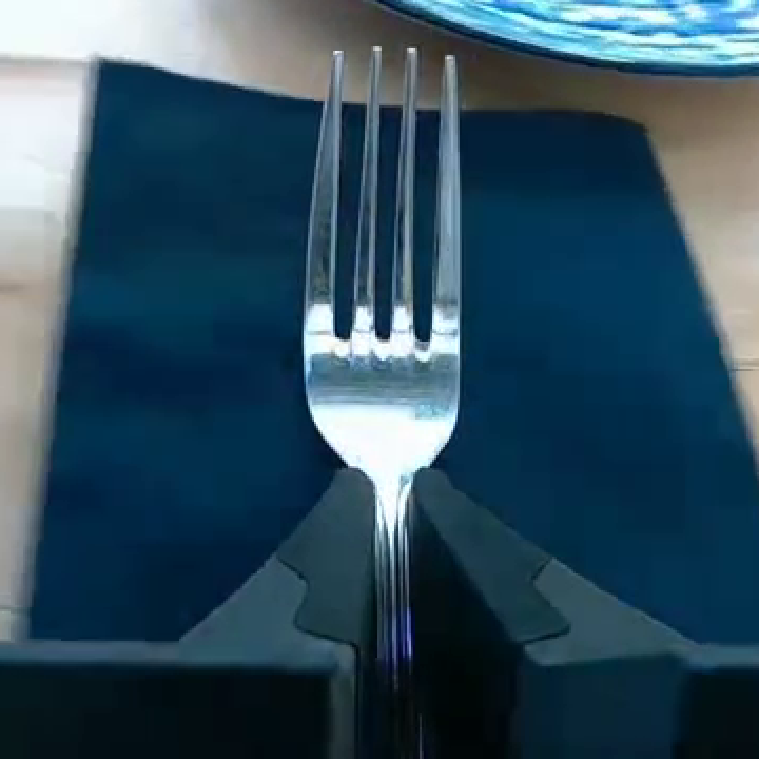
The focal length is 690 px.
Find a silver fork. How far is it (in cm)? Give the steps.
Location: (382, 382)
Edge pixels: (308, 402), (458, 402)
Apparent span = 458 - 308 = 150 px
Real span ~ 2.6 cm
Depth = focal length * real span / apparent span = 690 * 2.6 / 150 = 12.0 cm
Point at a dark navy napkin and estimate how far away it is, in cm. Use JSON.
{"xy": [597, 452], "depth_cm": 12.1}
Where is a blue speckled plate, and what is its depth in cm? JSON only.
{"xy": [701, 39], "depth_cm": 15.5}
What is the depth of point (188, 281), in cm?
13.1
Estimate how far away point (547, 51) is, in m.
0.14
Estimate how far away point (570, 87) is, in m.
0.16
